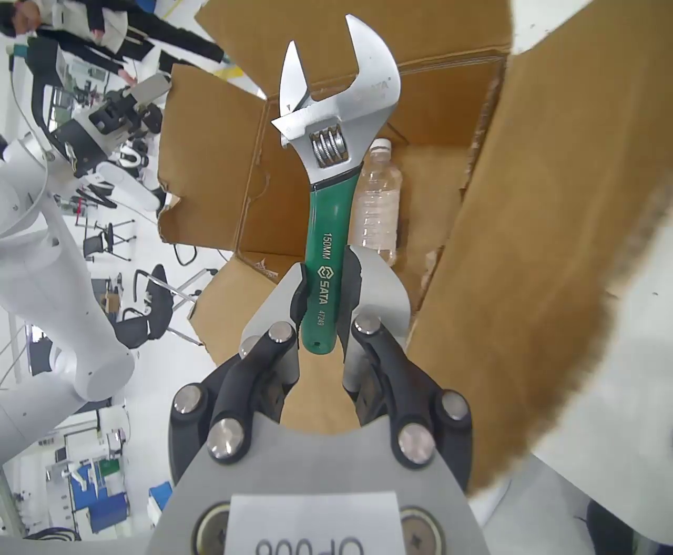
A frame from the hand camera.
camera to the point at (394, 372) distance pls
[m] 0.072
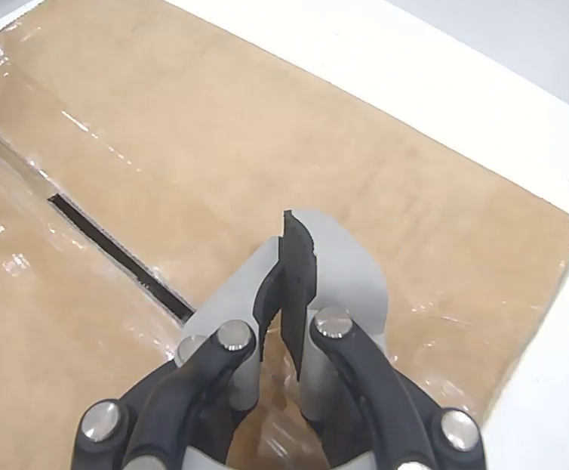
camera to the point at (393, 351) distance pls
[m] 0.115
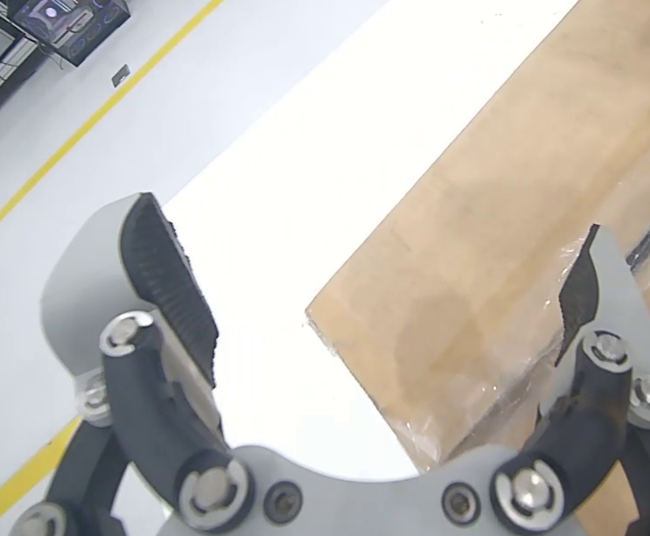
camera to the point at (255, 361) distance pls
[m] 0.476
